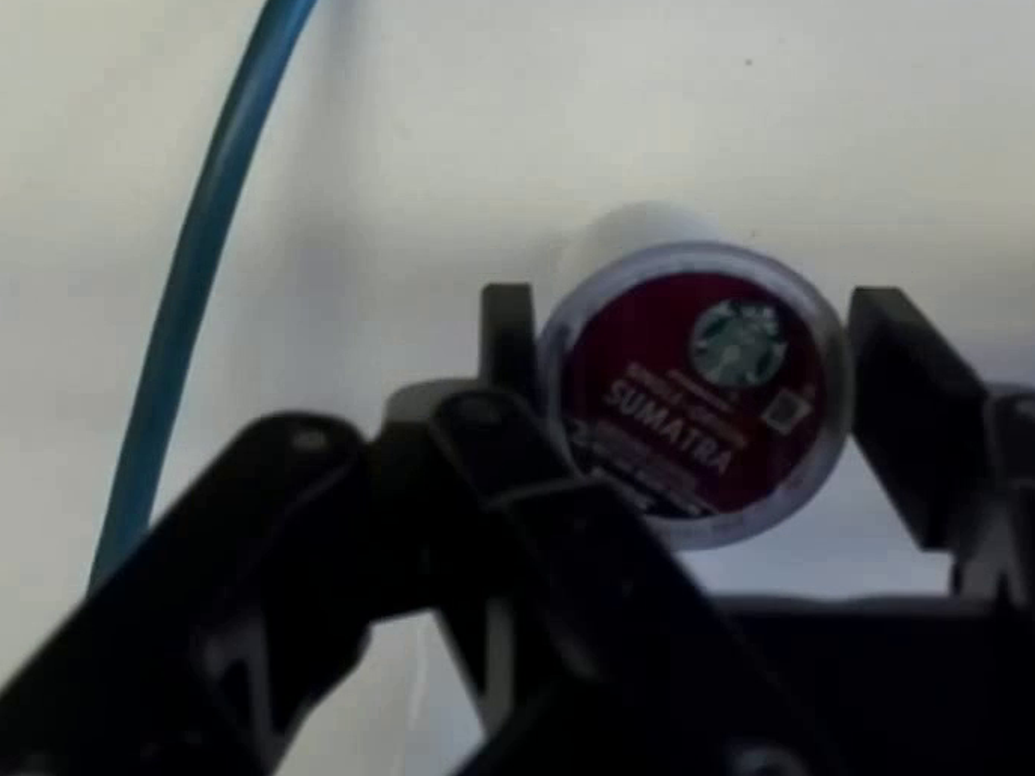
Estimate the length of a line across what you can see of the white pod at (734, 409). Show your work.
Physical size ~ 4.8 cm
Opposite edges: (584, 280), (823, 485)
Size in pixels = sqrt((823 - 584)**2 + (485 - 280)**2) = 315 px
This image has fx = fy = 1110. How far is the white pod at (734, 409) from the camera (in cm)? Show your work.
Depth = focal length * physical size / size in pixels = 1110 * 4.8 / 315 = 16.9 cm
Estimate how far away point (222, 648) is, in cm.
9.0
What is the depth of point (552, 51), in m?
0.23
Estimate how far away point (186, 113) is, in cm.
23.9
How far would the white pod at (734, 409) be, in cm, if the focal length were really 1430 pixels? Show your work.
Depth = focal length * physical size / size in pixels = 1430 * 4.8 / 315 = 21.8 cm
